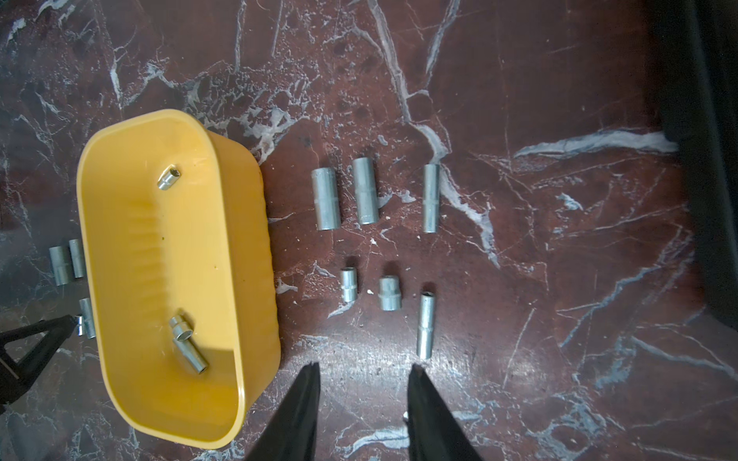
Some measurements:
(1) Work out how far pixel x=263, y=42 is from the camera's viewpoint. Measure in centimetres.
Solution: Roughly 23.4 centimetres from the viewpoint.
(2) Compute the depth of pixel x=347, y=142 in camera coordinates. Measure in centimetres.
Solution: Maybe 22.0 centimetres.
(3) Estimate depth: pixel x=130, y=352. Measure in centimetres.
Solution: 25.0 centimetres, roughly.
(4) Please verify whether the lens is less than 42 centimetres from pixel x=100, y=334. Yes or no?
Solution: Yes
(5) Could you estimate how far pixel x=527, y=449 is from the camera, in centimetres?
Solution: It's roughly 20.0 centimetres from the lens.
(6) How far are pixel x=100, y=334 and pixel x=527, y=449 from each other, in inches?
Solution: Roughly 14.5 inches.
